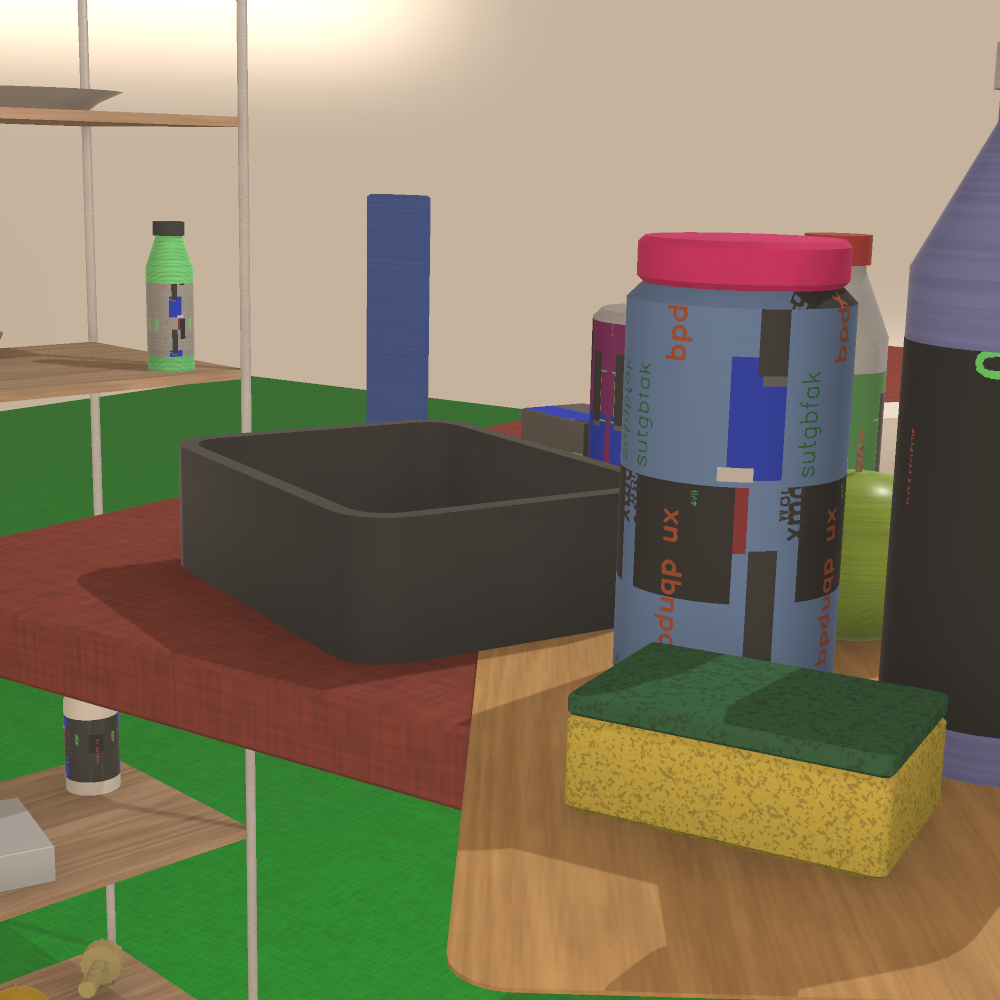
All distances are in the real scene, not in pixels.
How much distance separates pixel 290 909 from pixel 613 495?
1.550 metres

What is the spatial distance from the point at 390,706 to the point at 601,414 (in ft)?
0.817

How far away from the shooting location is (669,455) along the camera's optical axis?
1.666 feet

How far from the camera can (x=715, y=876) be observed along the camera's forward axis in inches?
15.92

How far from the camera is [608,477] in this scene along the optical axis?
0.654 m

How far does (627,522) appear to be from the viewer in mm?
529

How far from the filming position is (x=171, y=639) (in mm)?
594

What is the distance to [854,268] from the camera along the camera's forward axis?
70.2cm

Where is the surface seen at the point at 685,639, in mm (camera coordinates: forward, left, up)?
(515, -60, -45)

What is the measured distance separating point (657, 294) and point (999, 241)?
0.358 feet

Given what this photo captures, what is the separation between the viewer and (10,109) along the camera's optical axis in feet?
4.431

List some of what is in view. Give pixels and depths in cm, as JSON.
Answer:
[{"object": "bin", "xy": [403, 558], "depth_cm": 56.0}]

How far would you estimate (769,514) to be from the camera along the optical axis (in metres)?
0.503

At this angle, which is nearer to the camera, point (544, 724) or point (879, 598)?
point (544, 724)

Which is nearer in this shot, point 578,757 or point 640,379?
point 578,757

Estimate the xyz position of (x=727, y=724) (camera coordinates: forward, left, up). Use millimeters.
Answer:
(415, -59, -58)

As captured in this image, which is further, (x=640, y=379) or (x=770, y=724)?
(x=640, y=379)

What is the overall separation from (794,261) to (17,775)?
85.86 inches
